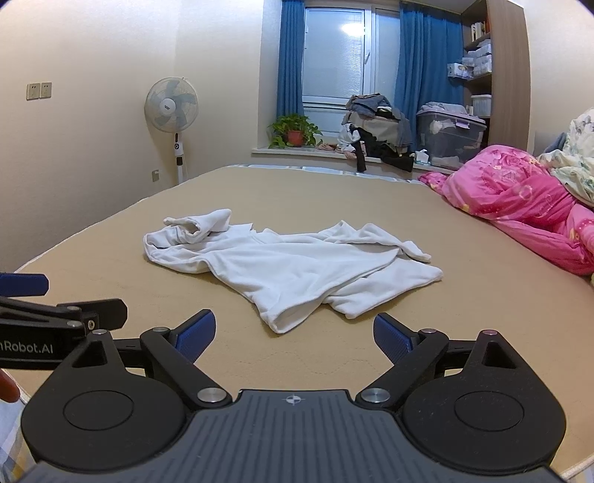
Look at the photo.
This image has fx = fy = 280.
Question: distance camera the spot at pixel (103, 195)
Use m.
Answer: It's roughly 1.6 metres from the lens.

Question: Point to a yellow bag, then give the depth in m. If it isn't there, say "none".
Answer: none

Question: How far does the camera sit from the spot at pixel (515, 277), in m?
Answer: Somewhere near 0.5 metres.

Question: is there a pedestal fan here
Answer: Yep.

